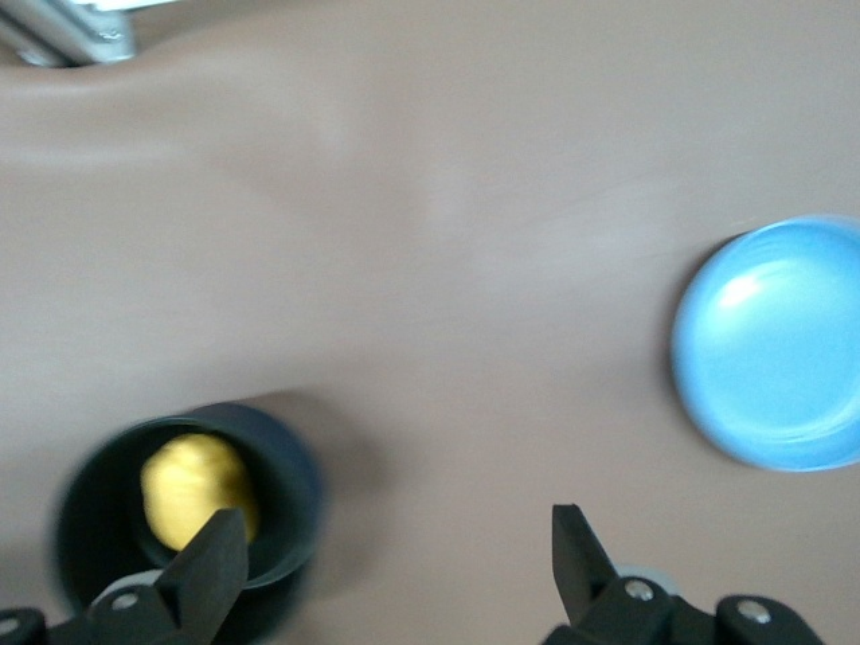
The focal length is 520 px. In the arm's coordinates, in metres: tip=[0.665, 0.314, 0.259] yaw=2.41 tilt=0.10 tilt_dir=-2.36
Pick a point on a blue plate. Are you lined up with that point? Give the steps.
Blue plate: pixel (766, 336)
Going straight down, the gripper lands at: (415, 393)
Error right in the image ≈ 0.290 m
Error up in the image ≈ 0.040 m
Image right, in the arm's axes = (cos(yaw), sin(yaw)) = (cos(2.41), sin(2.41)) = (-0.744, 0.668)
Image up, in the arm's axes = (-sin(yaw), cos(yaw)) = (-0.668, -0.744)
Move = error right * image right + error up * image up = 0.290 * (-0.744, 0.668) + 0.040 * (-0.668, -0.744) = (-0.242, 0.164) m
Target = tip + move = (0.665, 0.314) + (-0.242, 0.164) = (0.423, 0.478) m
Distance to move = sqrt((-0.242)^2 + 0.164^2) = 0.292 m
Lined up (within 0.02 m)? 0.292 >= 0.02, so no
